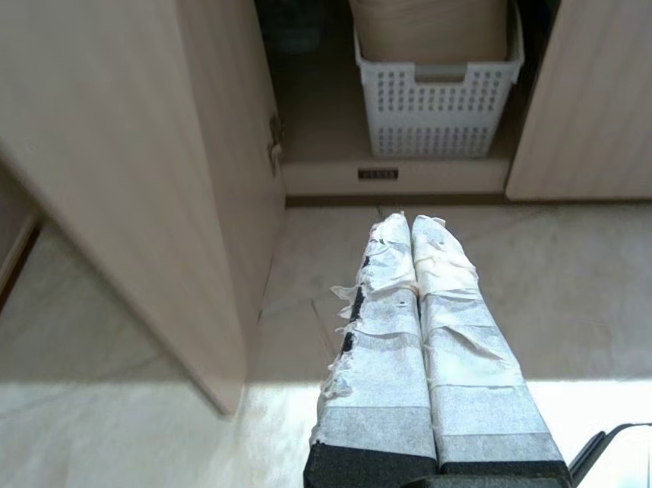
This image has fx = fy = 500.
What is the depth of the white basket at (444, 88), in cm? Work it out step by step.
True size ≈ 24.3 cm
Endpoints: (365, 100), (516, 79)
Size in the image = √((516 - 365)² + (100 - 79)²) = 152 px
Distance = focal length · true size / size in the image = 500 · 24.3 / 152 = 79.9 cm
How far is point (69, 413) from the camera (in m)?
0.75
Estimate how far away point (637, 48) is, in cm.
65.3
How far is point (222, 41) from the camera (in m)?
0.59
